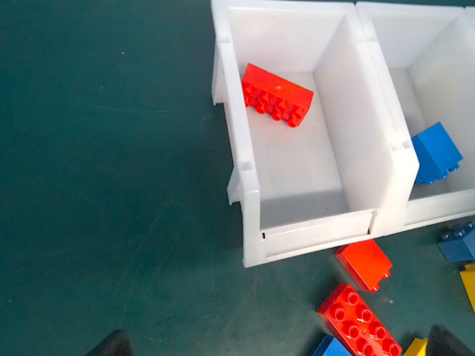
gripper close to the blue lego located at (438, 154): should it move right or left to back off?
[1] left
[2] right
1

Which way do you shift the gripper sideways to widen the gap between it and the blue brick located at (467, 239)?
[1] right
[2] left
2

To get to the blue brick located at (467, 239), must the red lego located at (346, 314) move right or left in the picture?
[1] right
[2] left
1

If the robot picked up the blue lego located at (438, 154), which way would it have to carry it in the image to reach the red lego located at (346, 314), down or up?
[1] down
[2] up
1

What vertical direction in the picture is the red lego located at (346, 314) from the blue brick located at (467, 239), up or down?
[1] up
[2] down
2

